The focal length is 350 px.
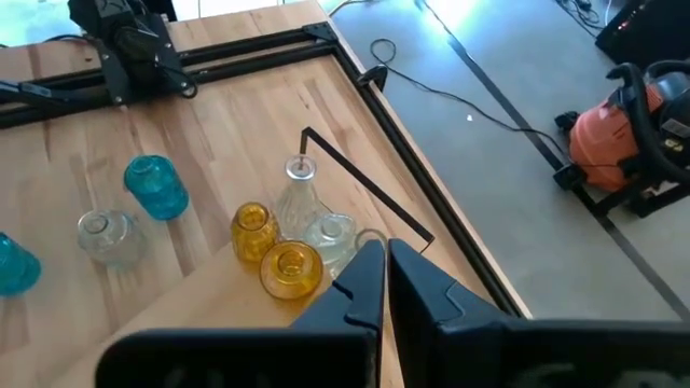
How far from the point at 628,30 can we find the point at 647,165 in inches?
56.84

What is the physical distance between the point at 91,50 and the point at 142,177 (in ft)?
1.256

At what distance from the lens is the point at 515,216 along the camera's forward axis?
5.512 feet

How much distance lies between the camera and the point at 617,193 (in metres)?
1.650

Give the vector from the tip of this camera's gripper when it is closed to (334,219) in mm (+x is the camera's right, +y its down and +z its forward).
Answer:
(-32, 13, 329)

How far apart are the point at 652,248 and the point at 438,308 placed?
2.234 m

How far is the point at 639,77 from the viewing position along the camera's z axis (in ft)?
5.089

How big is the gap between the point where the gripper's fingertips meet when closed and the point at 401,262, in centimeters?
2.4

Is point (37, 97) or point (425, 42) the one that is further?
point (425, 42)

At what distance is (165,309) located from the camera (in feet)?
1.404

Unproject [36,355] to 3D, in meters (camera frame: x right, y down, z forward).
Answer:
(-0.384, 0.196, 0.420)

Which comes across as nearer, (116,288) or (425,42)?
(116,288)

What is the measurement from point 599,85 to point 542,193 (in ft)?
3.560

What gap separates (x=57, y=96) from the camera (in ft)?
1.814

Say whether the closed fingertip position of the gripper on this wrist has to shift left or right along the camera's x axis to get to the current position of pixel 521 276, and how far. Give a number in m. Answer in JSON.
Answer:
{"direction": "right", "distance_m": 0.734}

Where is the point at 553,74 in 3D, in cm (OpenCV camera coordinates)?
(130.9, -77.3, 225.0)

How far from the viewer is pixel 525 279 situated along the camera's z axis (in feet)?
5.004

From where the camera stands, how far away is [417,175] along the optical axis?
633 mm

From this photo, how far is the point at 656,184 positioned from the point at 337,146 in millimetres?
1603

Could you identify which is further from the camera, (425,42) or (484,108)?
(425,42)

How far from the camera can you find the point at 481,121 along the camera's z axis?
6.380 ft

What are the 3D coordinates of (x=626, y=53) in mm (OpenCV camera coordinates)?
(1891, -967, 2377)

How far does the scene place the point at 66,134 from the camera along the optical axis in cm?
56.6

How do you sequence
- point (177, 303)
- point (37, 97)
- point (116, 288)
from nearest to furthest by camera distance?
point (177, 303) < point (116, 288) < point (37, 97)

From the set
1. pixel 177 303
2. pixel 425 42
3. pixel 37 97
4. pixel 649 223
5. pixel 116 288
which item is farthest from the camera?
pixel 425 42

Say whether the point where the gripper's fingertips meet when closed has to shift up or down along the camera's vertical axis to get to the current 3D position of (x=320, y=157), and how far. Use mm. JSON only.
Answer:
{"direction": "up", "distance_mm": 83}

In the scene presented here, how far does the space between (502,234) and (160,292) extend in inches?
58.88
